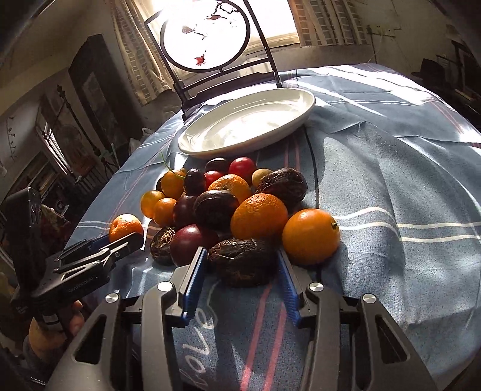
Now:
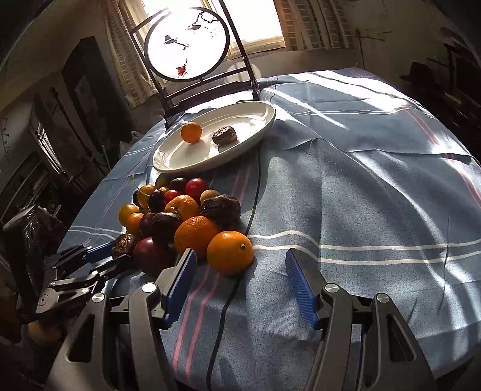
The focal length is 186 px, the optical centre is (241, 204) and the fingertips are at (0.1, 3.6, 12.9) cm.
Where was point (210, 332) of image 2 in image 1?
[300, 341]
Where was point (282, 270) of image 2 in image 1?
[378, 250]
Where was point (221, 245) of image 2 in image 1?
[306, 225]
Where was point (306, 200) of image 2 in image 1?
[374, 178]
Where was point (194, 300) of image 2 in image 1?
[269, 301]
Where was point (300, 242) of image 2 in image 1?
[386, 220]
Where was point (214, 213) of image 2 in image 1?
[282, 190]
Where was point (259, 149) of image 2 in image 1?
[306, 131]
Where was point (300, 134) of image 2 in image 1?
[344, 118]
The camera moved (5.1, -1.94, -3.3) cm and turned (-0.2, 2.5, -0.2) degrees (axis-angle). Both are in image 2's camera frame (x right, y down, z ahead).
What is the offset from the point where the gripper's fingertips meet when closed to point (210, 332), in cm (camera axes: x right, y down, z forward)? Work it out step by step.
Same point in image 1: (300, 341)
Lens distortion: too large to triangulate
Depth ≈ 11.3 cm
Right of the camera ≈ -2.4 cm
Down from the camera ≈ 9.5 cm
From the fingertips = (right, down, depth) − fingertips = (-2.4, 9.5, 11.3) − (0.1, 3.6, 12.9) = (-2.5, 5.9, -1.6) cm
Would closing now pinch that exact spot? no
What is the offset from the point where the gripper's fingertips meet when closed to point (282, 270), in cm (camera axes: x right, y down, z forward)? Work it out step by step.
Same point in image 1: (378, 250)
Lens distortion: too large to triangulate
Depth ≈ 12.5 cm
Right of the camera ≈ 2.9 cm
Down from the camera ≈ 4.7 cm
From the fingertips = (right, down, depth) − fingertips = (2.9, 4.7, 12.5) − (0.1, 3.6, 12.9) = (2.8, 1.1, -0.4) cm
Would closing now pinch that exact spot? maybe
